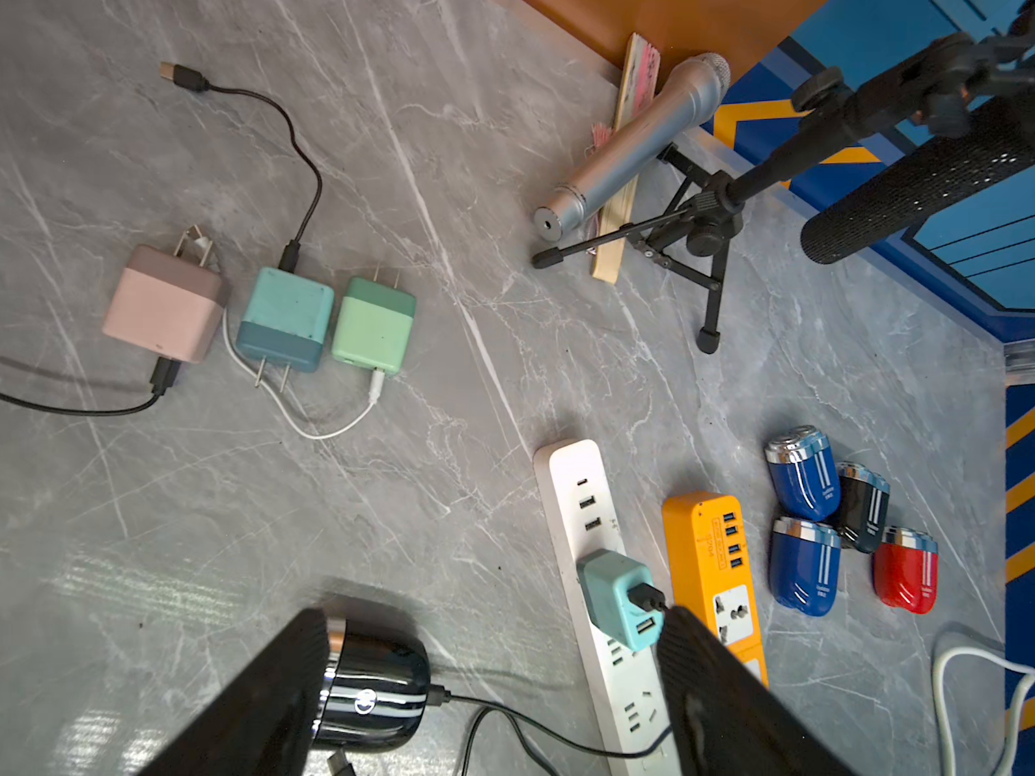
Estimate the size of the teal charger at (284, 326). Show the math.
Physical size ≈ 4.8 cm
Edge pixels: (274, 363), (298, 275)
Size in pixels = √((298 - 274)² + (363 - 275)²) = 91 px
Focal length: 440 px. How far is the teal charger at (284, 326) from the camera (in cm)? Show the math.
Depth = focal length · physical size / size in pixels = 440 · 4.8 / 91 = 23.2 cm
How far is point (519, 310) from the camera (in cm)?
32.0
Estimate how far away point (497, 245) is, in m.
0.320
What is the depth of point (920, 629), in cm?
44.1
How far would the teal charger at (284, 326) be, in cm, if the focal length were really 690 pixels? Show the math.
Depth = focal length · physical size / size in pixels = 690 · 4.8 / 91 = 36.4 cm
